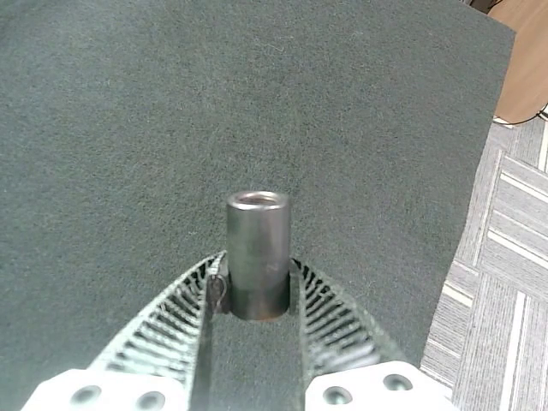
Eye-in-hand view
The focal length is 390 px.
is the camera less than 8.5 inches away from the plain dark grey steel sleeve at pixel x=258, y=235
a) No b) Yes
b
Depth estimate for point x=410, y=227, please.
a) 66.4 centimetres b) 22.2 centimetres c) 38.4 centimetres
b
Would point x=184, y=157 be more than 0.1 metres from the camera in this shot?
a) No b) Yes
b
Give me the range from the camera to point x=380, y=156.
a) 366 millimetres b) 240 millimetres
b
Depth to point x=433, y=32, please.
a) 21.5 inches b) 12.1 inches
b
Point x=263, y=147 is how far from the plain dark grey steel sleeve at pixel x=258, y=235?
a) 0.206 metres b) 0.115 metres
b
